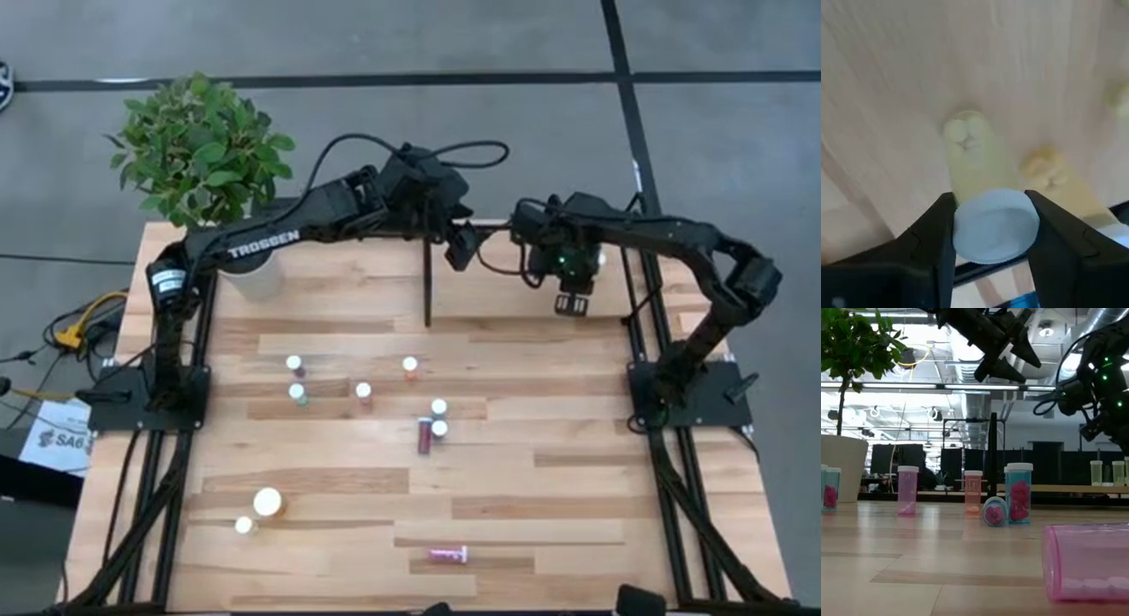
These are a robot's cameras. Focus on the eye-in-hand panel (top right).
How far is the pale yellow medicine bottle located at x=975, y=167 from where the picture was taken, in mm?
about 100 mm
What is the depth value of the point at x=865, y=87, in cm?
about 10.9 cm
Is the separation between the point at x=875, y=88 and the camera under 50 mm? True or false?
false
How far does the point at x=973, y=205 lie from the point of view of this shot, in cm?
about 8.3 cm
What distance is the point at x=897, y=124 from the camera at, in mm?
about 123 mm
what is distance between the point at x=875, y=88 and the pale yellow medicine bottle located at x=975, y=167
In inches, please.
about 2.0 in
